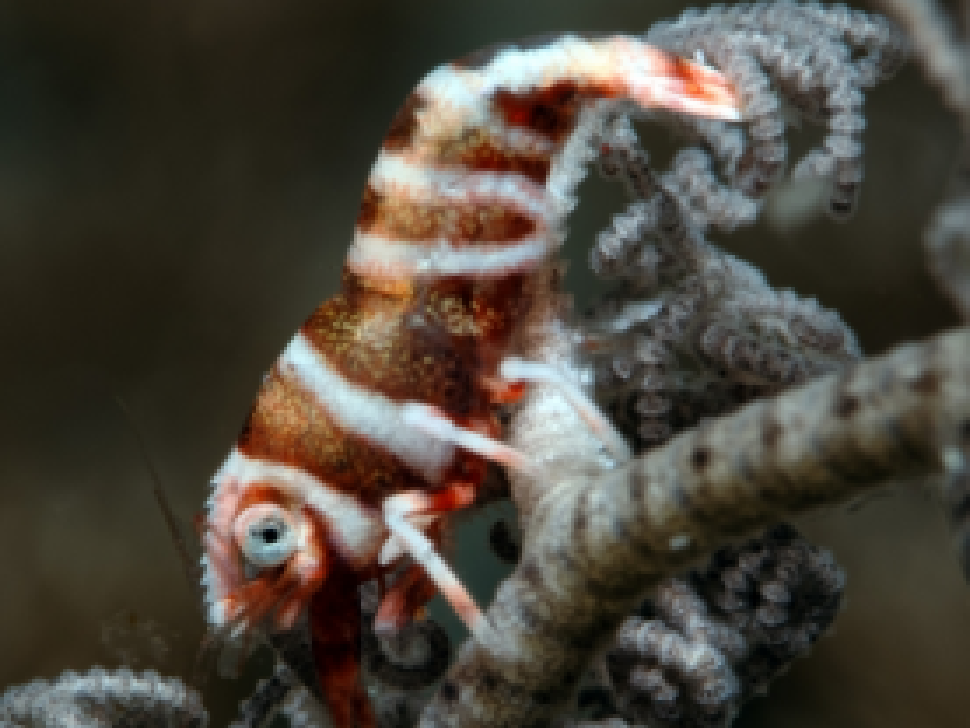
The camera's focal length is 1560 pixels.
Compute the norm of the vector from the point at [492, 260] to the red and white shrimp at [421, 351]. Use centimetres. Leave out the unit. 0.2
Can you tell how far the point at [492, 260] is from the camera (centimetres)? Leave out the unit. 3.1
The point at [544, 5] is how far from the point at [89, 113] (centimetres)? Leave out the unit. 1.3
